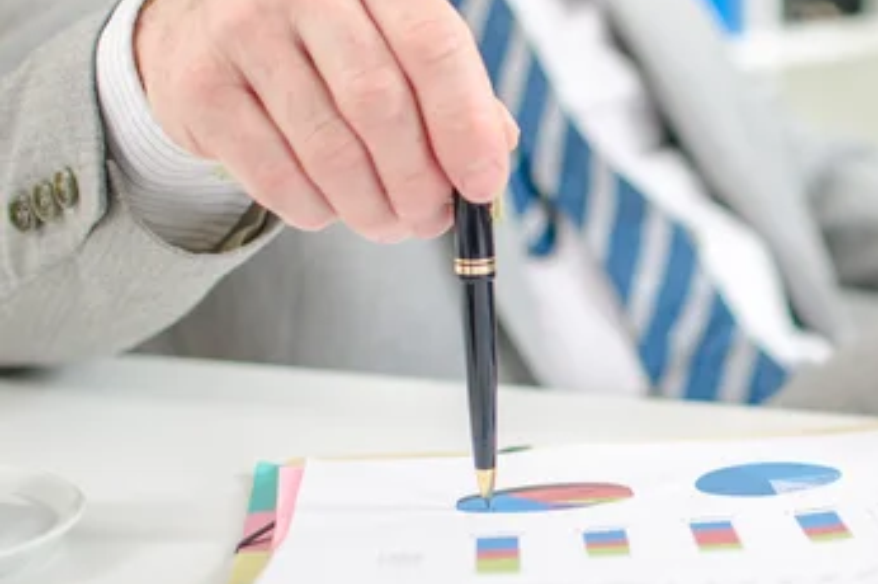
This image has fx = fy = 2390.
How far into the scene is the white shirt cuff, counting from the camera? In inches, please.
28.4 in
